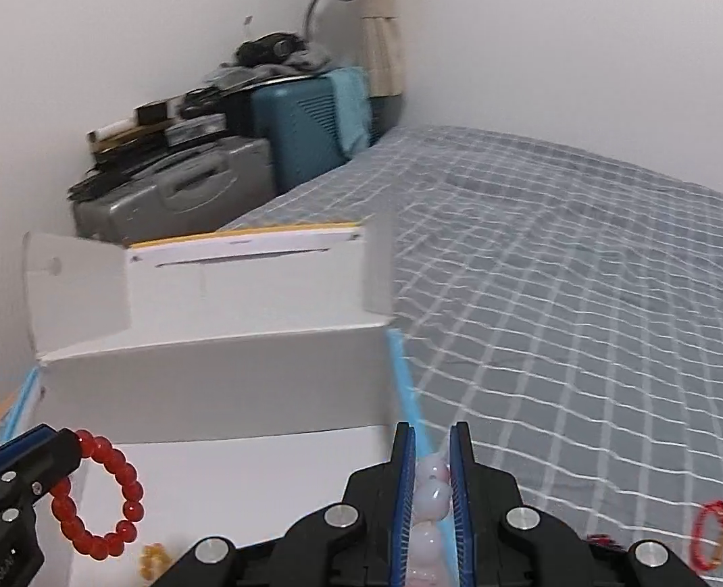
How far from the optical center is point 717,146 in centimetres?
75.1

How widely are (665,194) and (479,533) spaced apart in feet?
3.536

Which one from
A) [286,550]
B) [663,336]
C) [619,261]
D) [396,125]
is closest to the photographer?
[286,550]

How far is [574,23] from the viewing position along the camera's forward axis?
0.837 metres

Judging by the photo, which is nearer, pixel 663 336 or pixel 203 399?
pixel 203 399

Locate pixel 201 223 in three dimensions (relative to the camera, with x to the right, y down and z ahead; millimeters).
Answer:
(-338, -150, 825)

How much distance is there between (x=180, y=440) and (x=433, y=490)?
346 mm

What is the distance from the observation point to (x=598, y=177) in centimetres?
89.9

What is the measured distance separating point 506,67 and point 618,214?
1.788ft

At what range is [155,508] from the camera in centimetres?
31.0

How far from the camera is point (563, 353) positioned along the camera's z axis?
45.1 centimetres

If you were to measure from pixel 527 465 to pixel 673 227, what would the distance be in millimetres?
738

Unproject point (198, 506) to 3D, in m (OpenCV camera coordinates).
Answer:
(-0.151, 0.179, 0.313)

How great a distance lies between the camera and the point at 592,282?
23.69 inches

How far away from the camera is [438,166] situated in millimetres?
984

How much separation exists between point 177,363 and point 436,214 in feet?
2.014

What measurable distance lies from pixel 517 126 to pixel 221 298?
95.7 cm

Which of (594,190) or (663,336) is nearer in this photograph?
(663,336)

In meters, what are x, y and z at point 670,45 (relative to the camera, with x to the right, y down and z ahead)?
(0.744, -0.682, 0.712)

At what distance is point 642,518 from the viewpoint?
259 millimetres

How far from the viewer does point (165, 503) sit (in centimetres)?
31.4

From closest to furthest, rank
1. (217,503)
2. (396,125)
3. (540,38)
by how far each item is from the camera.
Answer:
(217,503) < (540,38) < (396,125)

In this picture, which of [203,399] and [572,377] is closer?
[203,399]
